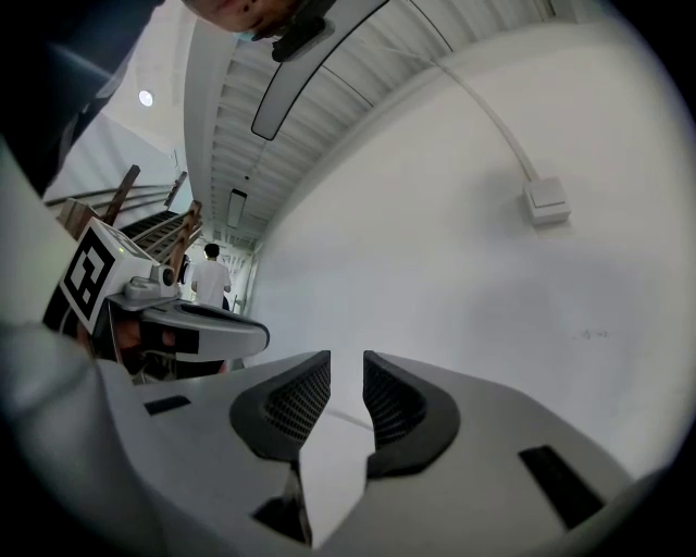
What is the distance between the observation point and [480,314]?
287 millimetres

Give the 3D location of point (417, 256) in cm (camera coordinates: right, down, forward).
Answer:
(19.2, -5.0, 44.1)

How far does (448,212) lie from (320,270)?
0.643 metres

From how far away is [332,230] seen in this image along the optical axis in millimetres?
857

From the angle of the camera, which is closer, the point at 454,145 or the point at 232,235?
the point at 454,145

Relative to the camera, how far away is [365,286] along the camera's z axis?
573 millimetres

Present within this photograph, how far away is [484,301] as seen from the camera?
286 millimetres

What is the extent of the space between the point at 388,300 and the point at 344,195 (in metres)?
0.645

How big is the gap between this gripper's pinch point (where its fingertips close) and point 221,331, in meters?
0.093

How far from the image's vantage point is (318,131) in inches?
46.11

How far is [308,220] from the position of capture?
3.884 ft

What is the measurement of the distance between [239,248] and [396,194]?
4415mm

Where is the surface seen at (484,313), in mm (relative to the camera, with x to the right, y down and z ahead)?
(282, 83, 280)

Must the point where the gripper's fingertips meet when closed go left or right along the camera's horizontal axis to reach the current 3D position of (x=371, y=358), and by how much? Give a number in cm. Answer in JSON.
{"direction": "right", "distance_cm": 2.1}

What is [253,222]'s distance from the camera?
2988 millimetres

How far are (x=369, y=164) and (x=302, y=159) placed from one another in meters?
1.165

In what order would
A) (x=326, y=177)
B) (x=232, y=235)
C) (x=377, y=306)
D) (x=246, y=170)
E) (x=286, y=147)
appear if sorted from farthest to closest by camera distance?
(x=232, y=235) > (x=246, y=170) > (x=286, y=147) > (x=326, y=177) > (x=377, y=306)

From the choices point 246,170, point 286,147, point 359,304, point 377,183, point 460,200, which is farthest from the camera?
point 246,170

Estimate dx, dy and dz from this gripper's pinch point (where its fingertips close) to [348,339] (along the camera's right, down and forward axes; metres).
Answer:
(0.007, 0.188, 0.471)

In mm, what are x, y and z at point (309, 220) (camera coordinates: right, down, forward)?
(-291, -398, 1173)

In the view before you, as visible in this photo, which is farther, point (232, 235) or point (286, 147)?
point (232, 235)

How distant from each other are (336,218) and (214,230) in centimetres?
405.7

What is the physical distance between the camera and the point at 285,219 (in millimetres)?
1833

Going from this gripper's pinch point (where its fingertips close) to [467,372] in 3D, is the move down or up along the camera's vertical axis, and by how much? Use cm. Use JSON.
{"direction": "down", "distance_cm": 15.6}

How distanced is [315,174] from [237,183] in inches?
54.75

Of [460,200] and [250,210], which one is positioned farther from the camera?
[250,210]

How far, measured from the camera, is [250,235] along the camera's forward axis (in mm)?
3375
